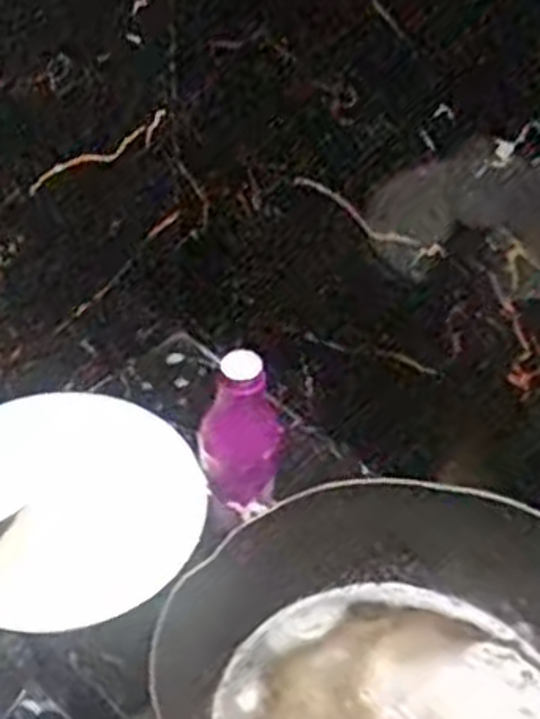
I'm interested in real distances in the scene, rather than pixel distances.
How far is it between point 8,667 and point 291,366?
0.32m

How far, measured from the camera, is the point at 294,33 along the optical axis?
0.60 meters

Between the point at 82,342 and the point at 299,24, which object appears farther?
the point at 82,342

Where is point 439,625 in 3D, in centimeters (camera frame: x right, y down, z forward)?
(11.0, 17.5, 62.8)

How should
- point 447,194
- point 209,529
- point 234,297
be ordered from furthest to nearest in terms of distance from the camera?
point 234,297 > point 209,529 > point 447,194

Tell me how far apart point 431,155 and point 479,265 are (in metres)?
0.07

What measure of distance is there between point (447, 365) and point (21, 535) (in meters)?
0.32

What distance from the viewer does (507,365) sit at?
0.60m

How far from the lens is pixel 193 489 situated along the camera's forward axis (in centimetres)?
66.6

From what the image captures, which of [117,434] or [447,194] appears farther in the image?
[117,434]

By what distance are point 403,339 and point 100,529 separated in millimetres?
250

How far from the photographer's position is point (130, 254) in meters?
0.75

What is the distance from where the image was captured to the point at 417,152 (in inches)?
22.96

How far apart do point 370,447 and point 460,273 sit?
0.19m

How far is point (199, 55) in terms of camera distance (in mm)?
654

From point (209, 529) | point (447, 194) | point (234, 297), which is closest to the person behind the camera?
point (447, 194)

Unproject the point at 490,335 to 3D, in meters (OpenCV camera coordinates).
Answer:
(0.130, -0.012, 0.604)

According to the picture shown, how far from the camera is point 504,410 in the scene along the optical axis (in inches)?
24.54

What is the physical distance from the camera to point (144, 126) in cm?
69.9

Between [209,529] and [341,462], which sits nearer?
[209,529]

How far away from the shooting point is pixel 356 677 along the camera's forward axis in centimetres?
59.9

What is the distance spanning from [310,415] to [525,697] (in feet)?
0.89

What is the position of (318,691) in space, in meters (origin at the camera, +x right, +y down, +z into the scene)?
(0.031, 0.209, 0.589)
